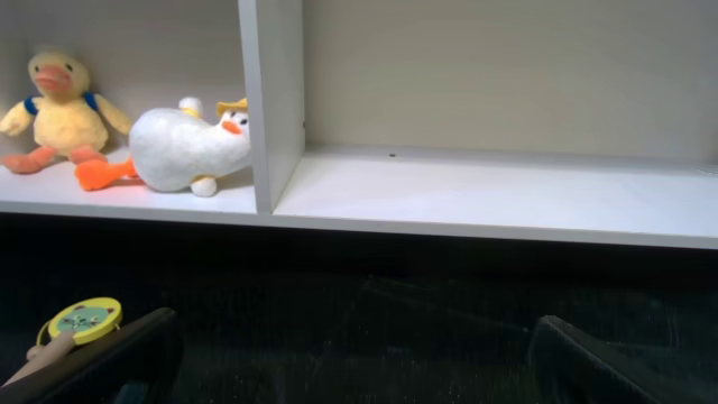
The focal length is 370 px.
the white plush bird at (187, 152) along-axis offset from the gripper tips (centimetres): 22.3
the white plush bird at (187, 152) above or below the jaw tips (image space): above
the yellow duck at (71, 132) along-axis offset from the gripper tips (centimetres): 29.4
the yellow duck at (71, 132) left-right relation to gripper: left
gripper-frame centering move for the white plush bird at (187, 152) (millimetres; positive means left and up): [150, -35]
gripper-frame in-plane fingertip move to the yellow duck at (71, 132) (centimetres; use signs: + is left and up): [30.6, -4.1]
